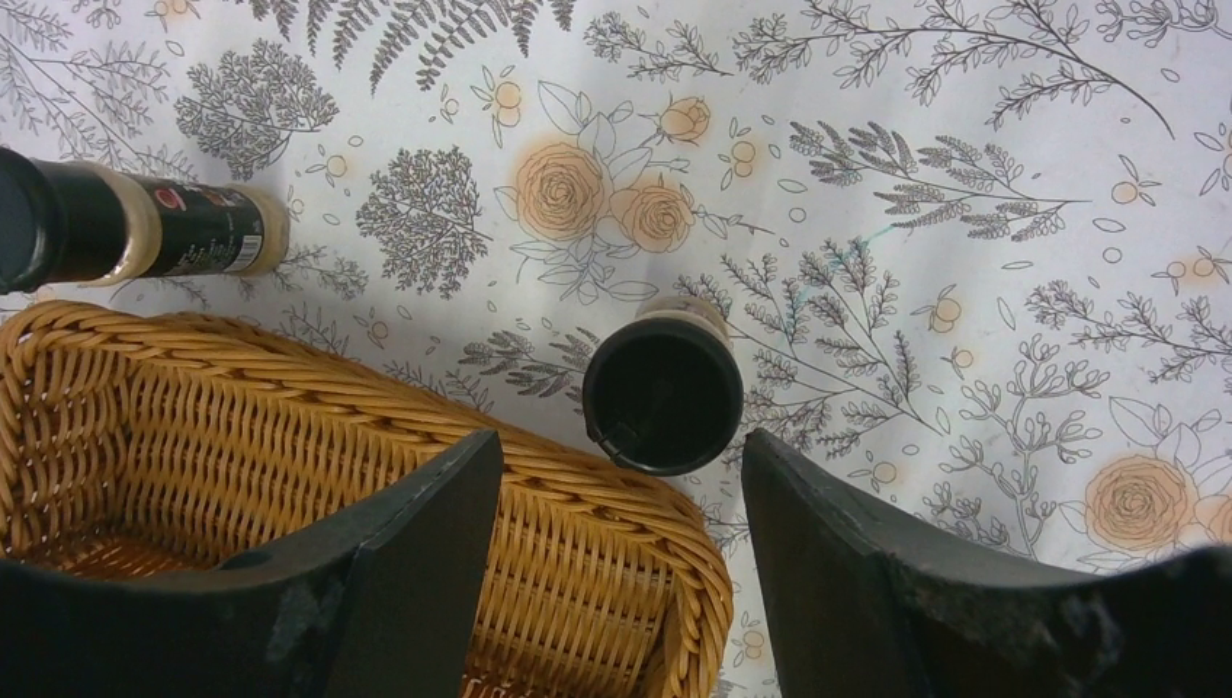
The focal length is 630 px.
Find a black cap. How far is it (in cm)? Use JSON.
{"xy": [660, 386], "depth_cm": 15.7}
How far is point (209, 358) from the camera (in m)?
0.221
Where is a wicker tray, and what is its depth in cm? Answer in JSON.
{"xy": [193, 432], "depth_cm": 29.0}
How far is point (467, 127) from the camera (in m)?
0.258
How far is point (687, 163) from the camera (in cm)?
24.9
